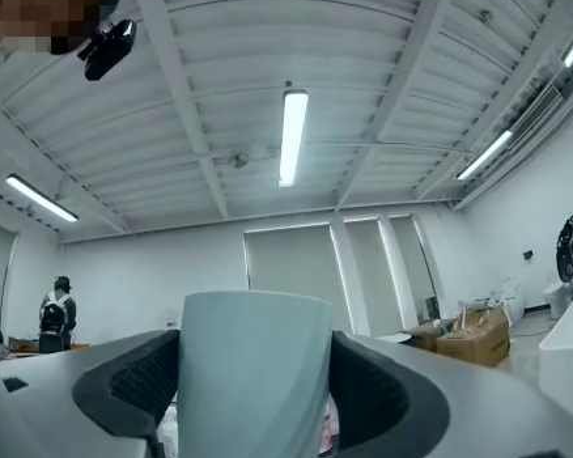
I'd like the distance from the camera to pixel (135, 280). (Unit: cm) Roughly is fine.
~303 centimeters.
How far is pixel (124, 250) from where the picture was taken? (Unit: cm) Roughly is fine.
~320 centimeters.
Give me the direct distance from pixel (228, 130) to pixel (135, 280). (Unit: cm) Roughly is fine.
~323 centimeters.
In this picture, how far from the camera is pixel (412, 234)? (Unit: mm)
~4295 millimeters.
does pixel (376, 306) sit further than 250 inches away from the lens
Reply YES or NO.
NO.
